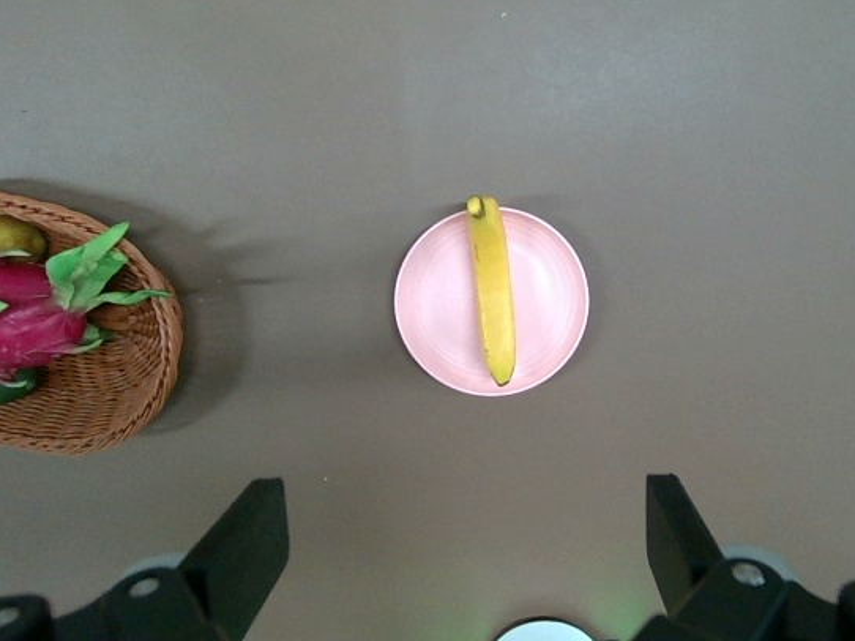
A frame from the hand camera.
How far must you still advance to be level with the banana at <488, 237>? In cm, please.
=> 43.3
